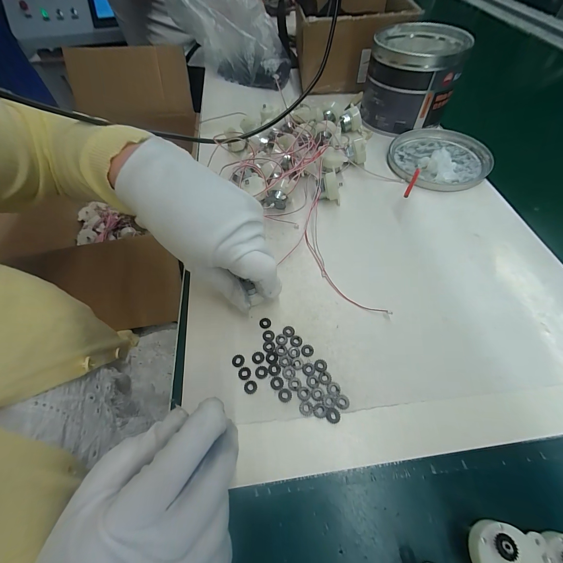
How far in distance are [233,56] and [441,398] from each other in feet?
2.168

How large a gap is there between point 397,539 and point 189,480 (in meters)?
0.135

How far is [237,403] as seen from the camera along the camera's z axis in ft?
0.694

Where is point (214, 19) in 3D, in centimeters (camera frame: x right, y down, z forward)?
(-12.6, -49.5, 50.5)

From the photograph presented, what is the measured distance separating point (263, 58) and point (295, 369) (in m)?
0.571

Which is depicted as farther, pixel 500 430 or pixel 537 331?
pixel 537 331

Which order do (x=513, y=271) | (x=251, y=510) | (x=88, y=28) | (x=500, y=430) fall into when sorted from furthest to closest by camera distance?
(x=88, y=28) → (x=513, y=271) → (x=500, y=430) → (x=251, y=510)

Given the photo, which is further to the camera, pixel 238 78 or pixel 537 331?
pixel 238 78

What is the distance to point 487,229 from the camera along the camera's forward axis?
1.000 ft

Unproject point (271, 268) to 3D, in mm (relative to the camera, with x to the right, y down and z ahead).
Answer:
(-8, -10, 209)

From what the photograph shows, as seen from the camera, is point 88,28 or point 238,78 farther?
point 88,28

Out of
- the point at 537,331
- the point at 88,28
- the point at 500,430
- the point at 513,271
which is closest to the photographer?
the point at 500,430

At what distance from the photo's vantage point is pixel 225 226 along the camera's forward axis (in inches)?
7.72

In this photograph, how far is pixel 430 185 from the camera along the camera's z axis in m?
0.343

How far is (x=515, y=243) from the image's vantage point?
29.1 centimetres

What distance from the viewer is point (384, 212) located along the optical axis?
32.7 centimetres

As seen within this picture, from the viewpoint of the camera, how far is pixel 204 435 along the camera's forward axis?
0.160m

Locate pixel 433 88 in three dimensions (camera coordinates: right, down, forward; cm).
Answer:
(20.5, -26.1, 36.2)

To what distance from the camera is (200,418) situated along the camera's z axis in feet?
0.541

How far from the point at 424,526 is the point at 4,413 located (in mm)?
276

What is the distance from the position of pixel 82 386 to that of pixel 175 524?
0.473 feet

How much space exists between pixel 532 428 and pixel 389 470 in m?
0.112

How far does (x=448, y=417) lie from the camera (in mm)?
202
